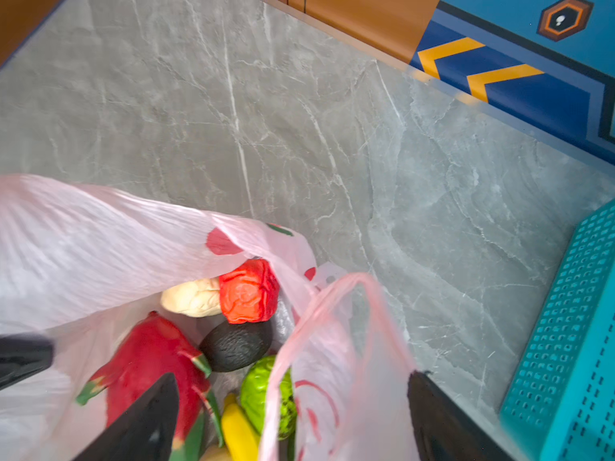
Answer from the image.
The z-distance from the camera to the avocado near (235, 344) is 29.4 centimeters.
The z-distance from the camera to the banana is 27.1 centimeters.
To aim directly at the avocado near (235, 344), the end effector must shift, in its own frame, down.
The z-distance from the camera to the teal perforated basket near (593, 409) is 31.3 centimeters.
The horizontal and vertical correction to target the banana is 4.9 centimeters to the left and 20.7 centimeters down.
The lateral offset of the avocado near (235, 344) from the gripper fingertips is 6.0 centimeters to the left.
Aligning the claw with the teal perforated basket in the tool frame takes 35.2 centimeters to the right and 22.6 centimeters down.
